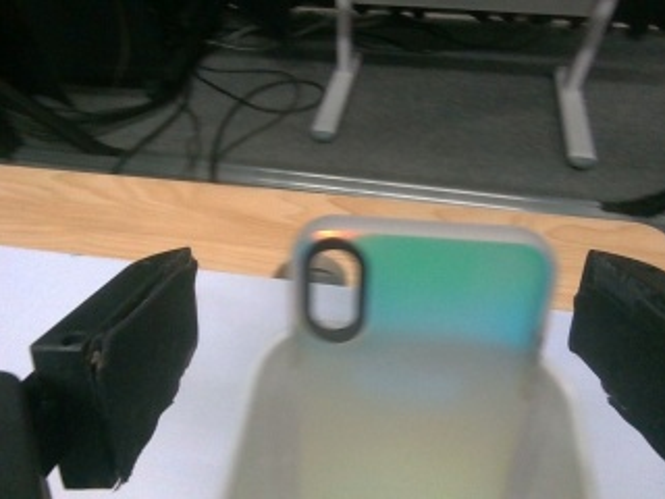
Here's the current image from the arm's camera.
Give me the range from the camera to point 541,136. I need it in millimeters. Looks like 1369 millimeters.
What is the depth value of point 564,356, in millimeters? About 244 millimeters.
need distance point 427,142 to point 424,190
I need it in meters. About 0.210 meters, straight-line.
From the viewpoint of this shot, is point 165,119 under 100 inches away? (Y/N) Y
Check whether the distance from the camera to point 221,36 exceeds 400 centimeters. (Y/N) N
